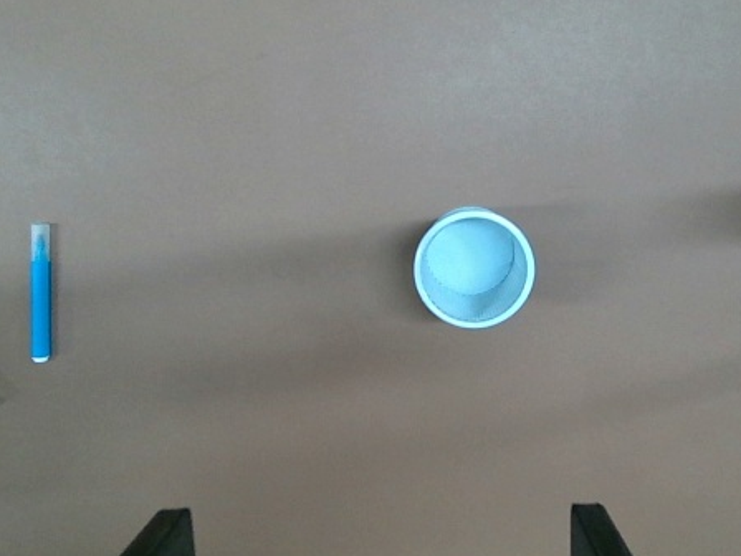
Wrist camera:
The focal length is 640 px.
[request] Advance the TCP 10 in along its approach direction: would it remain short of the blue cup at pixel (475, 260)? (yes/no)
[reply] yes
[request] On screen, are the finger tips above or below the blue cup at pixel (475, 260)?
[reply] below
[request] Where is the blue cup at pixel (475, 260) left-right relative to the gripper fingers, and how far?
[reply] right: 59 mm
